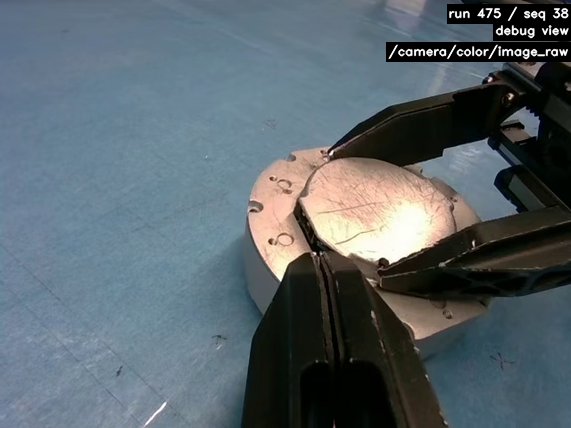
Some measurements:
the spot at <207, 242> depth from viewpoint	154 millimeters
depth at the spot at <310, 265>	84 millimeters
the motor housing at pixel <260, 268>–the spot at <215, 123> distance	143 millimeters
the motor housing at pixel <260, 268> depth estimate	114 millimeters
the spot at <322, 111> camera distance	274 millimeters
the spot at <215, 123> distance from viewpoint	228 millimeters
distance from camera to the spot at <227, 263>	148 millimeters
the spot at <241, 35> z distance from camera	361 millimeters
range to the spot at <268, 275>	110 millimeters
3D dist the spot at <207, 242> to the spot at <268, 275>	54 millimeters
